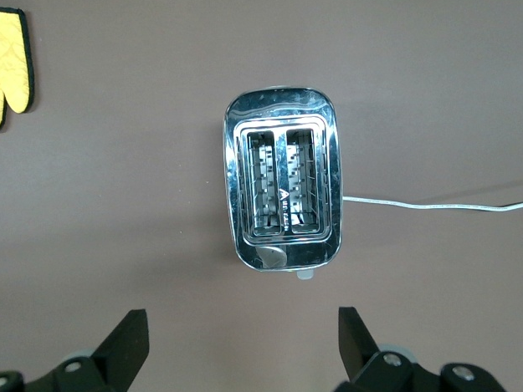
Q1. Estimate depth: the toaster at (282, 188). I need it in cm. Roughly is fine.
A1. 44 cm.

Q2. Camera-to-spot at pixel (7, 155) range? I need it in cm. Roughly is fine.
A2. 62 cm.

Q3. Estimate the distance between the camera and the spot at pixel (142, 69). I need it in cm. Roughly is fine.
A3. 59 cm.

Q4. What's the distance to the spot at pixel (79, 172) from the camera position? I need it in cm. Roughly is fine.
A4. 62 cm.

Q5. Does the spot at pixel (125, 19) sit beyond the 80 cm mark from the camera? (yes/no)
A5. No.

Q6. What's the camera's distance to the spot at pixel (275, 14)? I need it in cm. Roughly is fine.
A6. 58 cm.

Q7. I'd like the distance from the camera to the spot at pixel (213, 329). I need it in cm. Roughly is fine.
A7. 65 cm.

